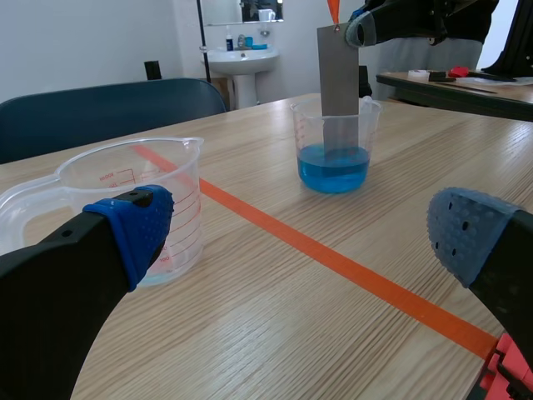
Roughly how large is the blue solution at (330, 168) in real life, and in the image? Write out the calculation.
Real span ≈ 7.2 cm
Endpoints: (298, 166), (366, 171)
Span in pixels = √((366 − 298)² + (171 − 166)²) = 68 px
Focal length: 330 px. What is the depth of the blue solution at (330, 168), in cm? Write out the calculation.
Distance from the camera = focal length × real span ÷ span in pixels = 330 × 7.2 ÷ 68 = 34.9 cm
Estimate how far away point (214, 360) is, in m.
0.181
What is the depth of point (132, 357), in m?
0.184
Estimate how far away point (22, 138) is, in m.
0.551
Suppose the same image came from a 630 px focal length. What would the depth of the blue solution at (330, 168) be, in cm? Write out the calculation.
Distance from the camera = focal length × real span ÷ span in pixels = 630 × 7.2 ÷ 68 = 66.7 cm
